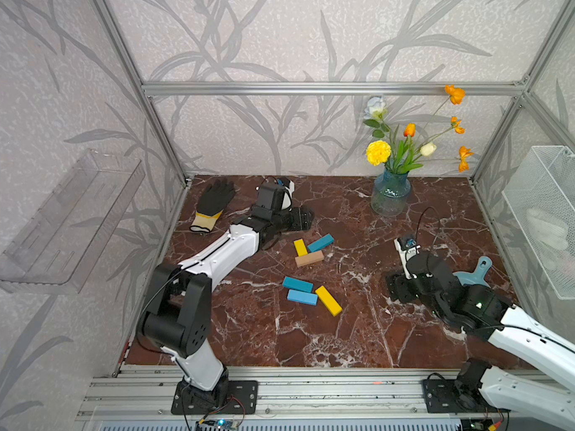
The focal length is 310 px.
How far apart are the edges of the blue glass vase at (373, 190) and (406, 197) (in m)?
0.112
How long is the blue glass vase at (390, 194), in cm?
18.7
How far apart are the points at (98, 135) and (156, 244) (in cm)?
43.3
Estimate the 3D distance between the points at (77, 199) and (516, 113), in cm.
129.1
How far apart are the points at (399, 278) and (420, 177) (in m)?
0.676
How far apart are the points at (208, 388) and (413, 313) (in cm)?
57.0
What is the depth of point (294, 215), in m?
0.819
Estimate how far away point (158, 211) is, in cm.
111.6
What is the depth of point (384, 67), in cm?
94.2
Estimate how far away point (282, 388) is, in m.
0.773
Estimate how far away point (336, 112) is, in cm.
105.8
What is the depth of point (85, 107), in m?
0.765
